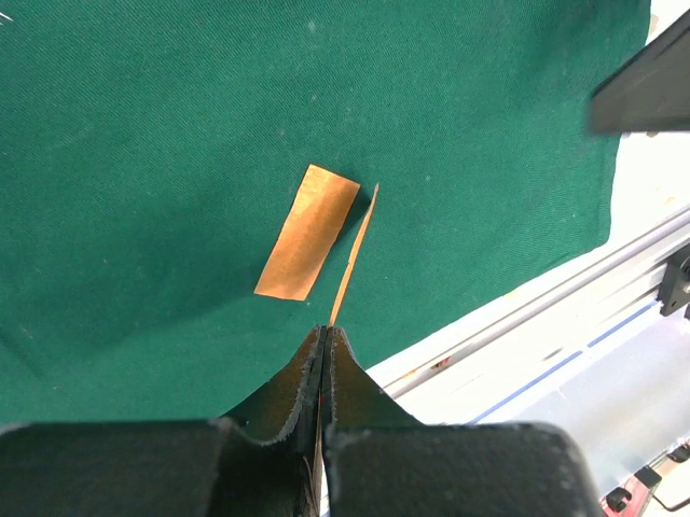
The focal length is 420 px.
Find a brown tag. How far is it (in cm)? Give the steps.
Pixel: (325, 198)
Opposite edges: (281, 297), (334, 175)
Size in the image = √((334 - 281)² + (297 - 175)²) = 133 px
Actual size ≈ 5.6 cm
Distance from the camera = focal length × actual size / size in the image = 420 × 5.6 / 133 = 17.7 cm
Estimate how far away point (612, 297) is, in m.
0.333
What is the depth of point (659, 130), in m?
0.118
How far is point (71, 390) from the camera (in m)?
0.156
